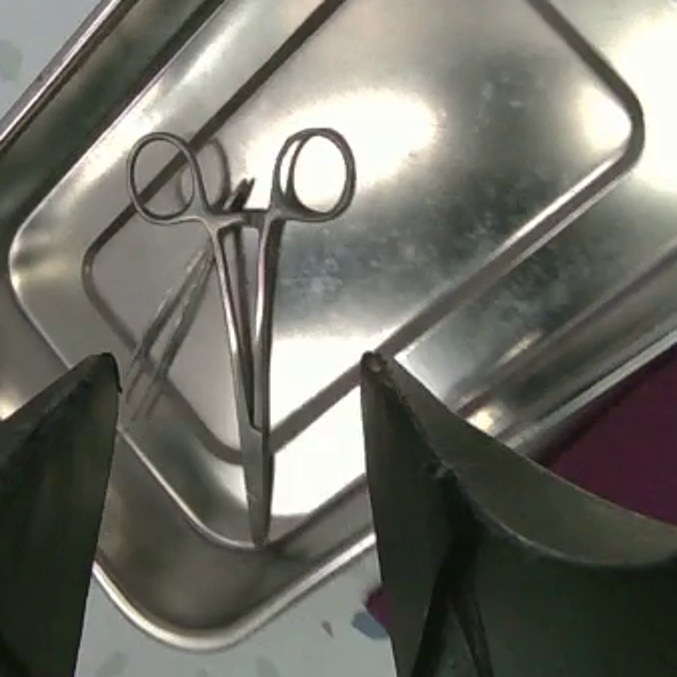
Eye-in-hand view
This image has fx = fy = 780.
the scissors at (251,347) separation from fingertips ... 111 mm
the tray at (601,119) lateral side vs the fingertips ... right
the tray at (601,119) forward offset from the gripper tips along the gripper's axis ... 85 mm
